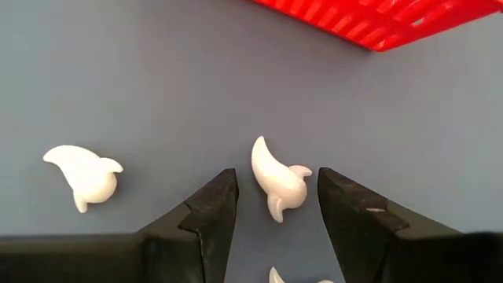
The white curved trinket near (88,169) is the target. How far do I shift sideways and vertically to align? A rough figure will do.
About 69 millimeters left and 14 millimeters up.
aligned with the red basket near (381,23) within 34 millimeters?
No
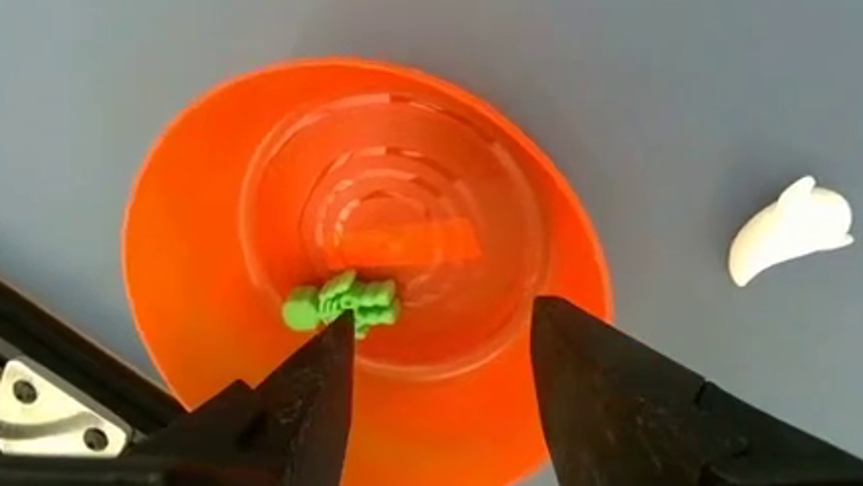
The orange bowl near (341,166) is the target. How far do I shift sideways and vertically to align? A rough figure will do.
About 18 millimeters left and 5 millimeters up.
